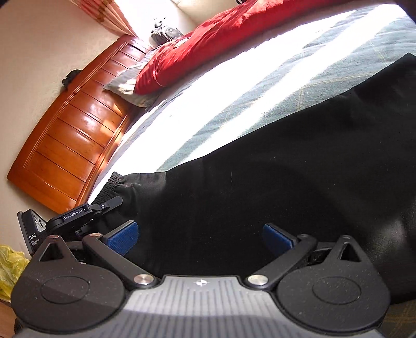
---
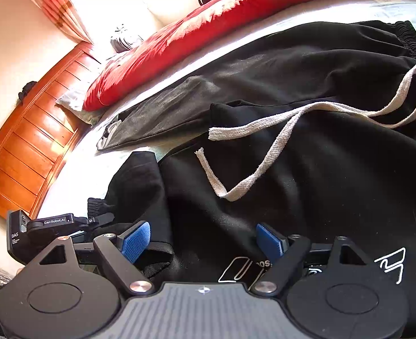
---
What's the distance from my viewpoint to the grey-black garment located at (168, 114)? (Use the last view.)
Approx. 42.7 cm
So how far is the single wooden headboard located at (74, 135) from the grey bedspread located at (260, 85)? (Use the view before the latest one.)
Approx. 110.3 cm
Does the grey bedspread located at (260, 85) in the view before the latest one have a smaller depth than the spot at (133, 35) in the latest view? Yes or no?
Yes
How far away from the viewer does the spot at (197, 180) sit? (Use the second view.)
Approx. 23.6 cm
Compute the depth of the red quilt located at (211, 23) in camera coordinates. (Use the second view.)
Approx. 55.9 cm
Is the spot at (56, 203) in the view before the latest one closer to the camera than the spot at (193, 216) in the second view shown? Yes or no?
No
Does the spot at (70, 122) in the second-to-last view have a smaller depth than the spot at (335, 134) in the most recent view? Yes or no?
No
